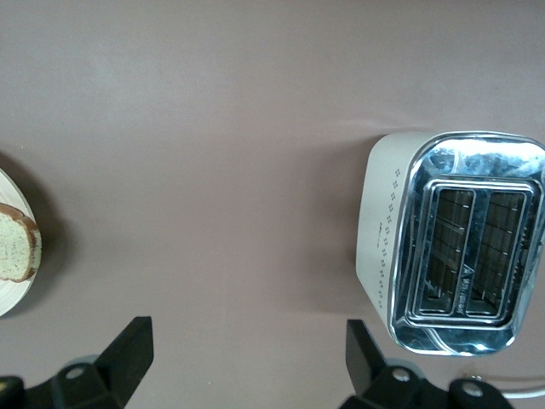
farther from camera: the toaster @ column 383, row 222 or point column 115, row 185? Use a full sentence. Of the pair the toaster @ column 383, row 222 and point column 115, row 185, the one farther out is point column 115, row 185.
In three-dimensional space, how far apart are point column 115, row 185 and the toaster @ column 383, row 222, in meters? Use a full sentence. A straight line from point column 115, row 185 to the toaster @ column 383, row 222 would be 0.398 meters long.
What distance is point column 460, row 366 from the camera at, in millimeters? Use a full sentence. The range from the camera to point column 460, row 366 is 578 millimeters.
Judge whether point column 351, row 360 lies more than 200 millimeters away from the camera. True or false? False
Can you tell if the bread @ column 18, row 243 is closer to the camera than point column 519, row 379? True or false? True
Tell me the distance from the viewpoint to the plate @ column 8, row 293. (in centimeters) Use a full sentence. The depth of the plate @ column 8, row 293 is 51.0 centimeters.
